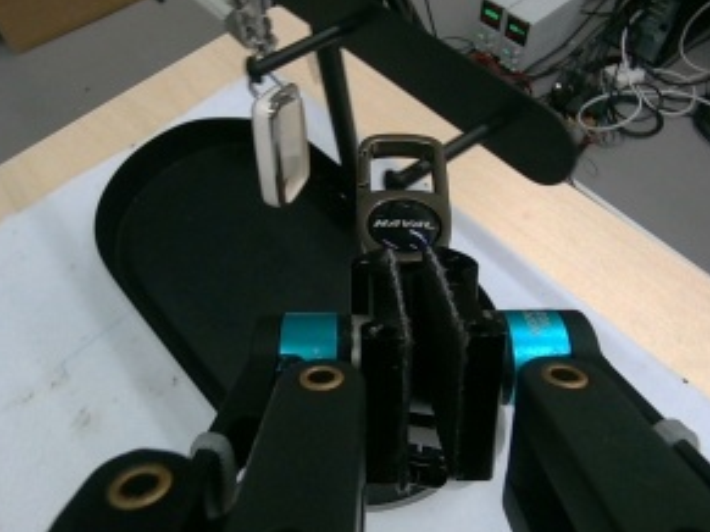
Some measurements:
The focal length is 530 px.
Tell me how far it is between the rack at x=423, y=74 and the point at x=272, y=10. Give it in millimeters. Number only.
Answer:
429
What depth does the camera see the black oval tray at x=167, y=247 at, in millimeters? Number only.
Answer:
360
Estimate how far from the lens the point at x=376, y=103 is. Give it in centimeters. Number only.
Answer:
45
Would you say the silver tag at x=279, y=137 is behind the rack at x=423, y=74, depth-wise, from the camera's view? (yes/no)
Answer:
Yes.
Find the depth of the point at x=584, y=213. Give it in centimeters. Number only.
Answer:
38
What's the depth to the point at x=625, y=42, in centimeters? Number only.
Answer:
133
